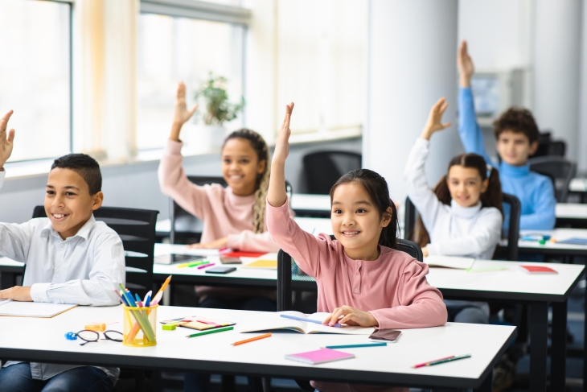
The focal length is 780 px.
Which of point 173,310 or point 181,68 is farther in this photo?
point 181,68

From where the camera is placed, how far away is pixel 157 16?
17.9 feet

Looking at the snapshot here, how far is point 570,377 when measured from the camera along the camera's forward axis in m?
4.26

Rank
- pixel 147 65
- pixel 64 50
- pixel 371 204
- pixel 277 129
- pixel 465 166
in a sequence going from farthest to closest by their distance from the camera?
1. pixel 277 129
2. pixel 147 65
3. pixel 64 50
4. pixel 465 166
5. pixel 371 204

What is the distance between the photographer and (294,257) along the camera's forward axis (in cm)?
248

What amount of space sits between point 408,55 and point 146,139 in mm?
1840

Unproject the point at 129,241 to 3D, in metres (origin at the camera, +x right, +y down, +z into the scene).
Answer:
(-0.63, 0.17, 2.99)

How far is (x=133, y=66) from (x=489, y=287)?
8.68 feet

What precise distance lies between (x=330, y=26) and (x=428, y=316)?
561 cm

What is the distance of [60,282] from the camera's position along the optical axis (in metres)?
2.71

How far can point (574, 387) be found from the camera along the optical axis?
3.99m

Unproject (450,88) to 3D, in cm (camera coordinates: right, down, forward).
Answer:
(103, -70, 509)

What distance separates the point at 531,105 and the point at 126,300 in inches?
331

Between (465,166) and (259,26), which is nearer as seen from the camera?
(465,166)

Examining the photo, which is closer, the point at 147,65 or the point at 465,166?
the point at 465,166

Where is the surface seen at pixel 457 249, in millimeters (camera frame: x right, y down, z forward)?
(754, 247, 3570)

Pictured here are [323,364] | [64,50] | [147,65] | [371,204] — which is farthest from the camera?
[147,65]

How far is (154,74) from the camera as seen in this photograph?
5.44 meters

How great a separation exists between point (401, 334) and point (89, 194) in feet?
4.07

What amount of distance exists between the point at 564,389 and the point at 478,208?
0.96 meters

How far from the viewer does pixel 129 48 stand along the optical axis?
15.0ft

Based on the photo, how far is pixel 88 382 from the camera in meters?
2.35

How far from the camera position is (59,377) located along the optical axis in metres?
2.33
